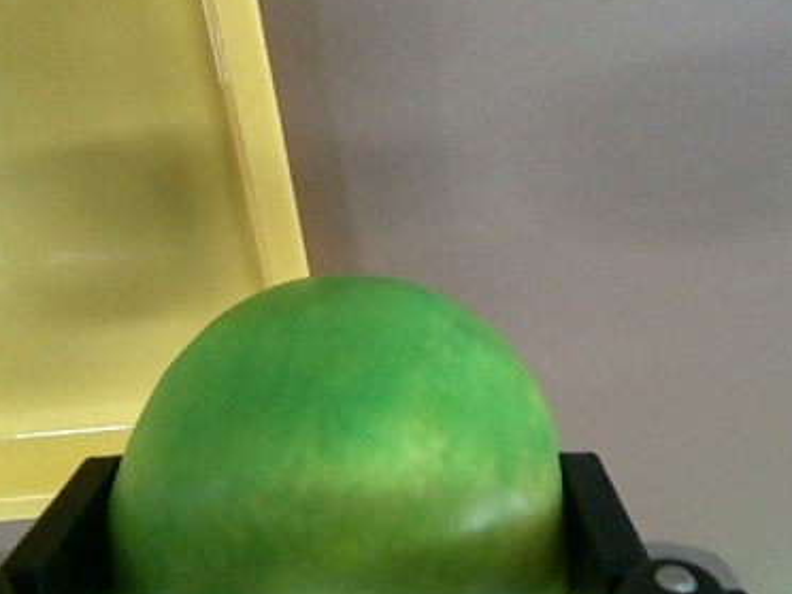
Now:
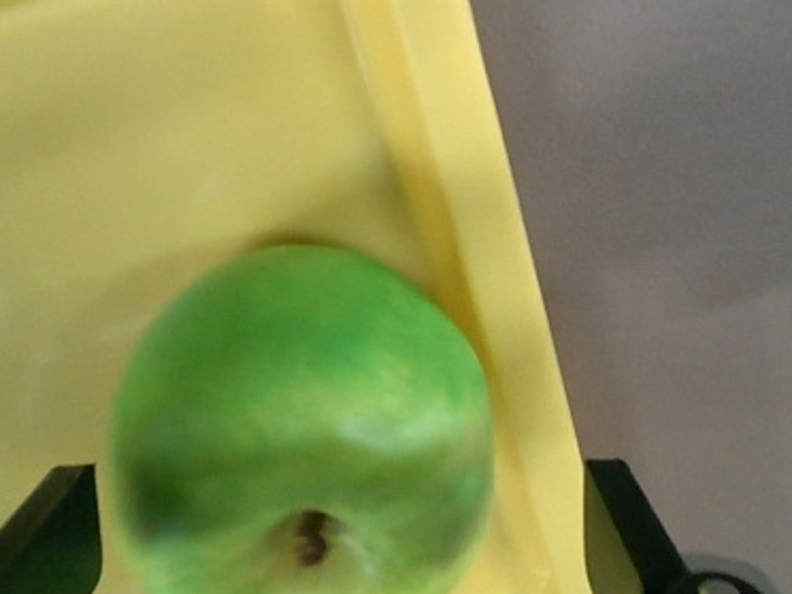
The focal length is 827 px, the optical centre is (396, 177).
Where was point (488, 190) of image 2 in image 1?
[267, 116]
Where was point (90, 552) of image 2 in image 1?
on the gripper
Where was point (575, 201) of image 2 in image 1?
[341, 139]
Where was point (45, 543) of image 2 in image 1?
on the gripper
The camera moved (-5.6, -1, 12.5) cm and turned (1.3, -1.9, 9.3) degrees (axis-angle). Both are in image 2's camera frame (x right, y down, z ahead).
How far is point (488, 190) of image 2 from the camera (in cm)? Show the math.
Match in image 1: (267, 116)
Lens distortion: small
With the camera's turn undone = (267, 116) rotated by (-1.3, 1.9, -9.3) degrees = (288, 154)
Parallax in x = 288 − 488 = -200 px
Pixels from centre = 288 − 396 = -108 px
Depth = (focal length × move right − pixels from centre × move ahead) / parallax = (827 × (-5.6) − (-108) × 12.5) / (-200) = (-4631.2 − (-1350)) / (-200) = -3281.2 / (-200) = 16.4 cm
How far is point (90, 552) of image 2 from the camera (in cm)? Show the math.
Match in image 1: it moves with the camera, so can't triangulate
Estimated depth ≈ 14.5 cm
